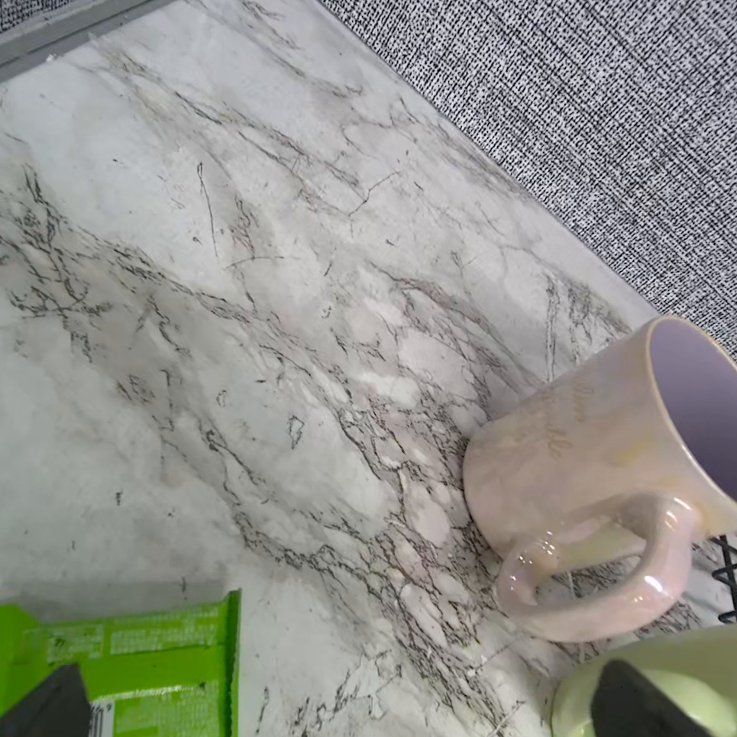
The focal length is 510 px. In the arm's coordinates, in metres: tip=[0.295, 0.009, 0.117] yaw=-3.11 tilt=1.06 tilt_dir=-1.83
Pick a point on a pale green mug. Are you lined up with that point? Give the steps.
Pale green mug: pixel (732, 724)
Spot straight below the gripper: (193, 707)
Offset right in the picture ≈ 0.160 m
Offset up in the picture ≈ -0.005 m
Picture right, in the arm's axes = (cos(yaw), sin(yaw)) = (cos(-3.11), sin(-3.11)) = (-1.000, -0.032)
Picture up, in the arm's axes = (-sin(yaw), cos(yaw)) = (0.032, -1.000)
Move = offset right × picture right + offset up × picture up = 0.160 × (-1.000, -0.032) + (-0.005) × (0.032, -1.000) = (-0.160, 0.000) m
Target = tip + move = (0.295, 0.009) + (-0.160, 0.000) = (0.135, 0.009) m
Length of the move = √((-0.160)² + 0.000²) = 0.160 m
Lined up (within 0.02 m)? 0.160 ≥ 0.02, so no
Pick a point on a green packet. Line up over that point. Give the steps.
Green packet: pixel (121, 686)
Spot straight below the gripper: (193, 707)
Offset right in the picture ≈ -0.024 m
Offset up in the picture ≈ 0.006 m
Picture right, in the arm's axes = (cos(yaw), sin(yaw)) = (cos(-3.11), sin(-3.11)) = (-1.000, -0.032)
Picture up, in the arm's axes = (-sin(yaw), cos(yaw)) = (0.032, -1.000)
Move = offset right × picture right + offset up × picture up = -0.024 × (-1.000, -0.032) + 0.006 × (0.032, -1.000) = (0.024, -0.005) m
Target = tip + move = (0.295, 0.009) + (0.024, -0.005) = (0.319, 0.004) m
Length of the move = √(0.024² + (-0.005)²) = 0.025 m
Lined up before the move (within 0.02 m)? 0.025 ≥ 0.02, so no
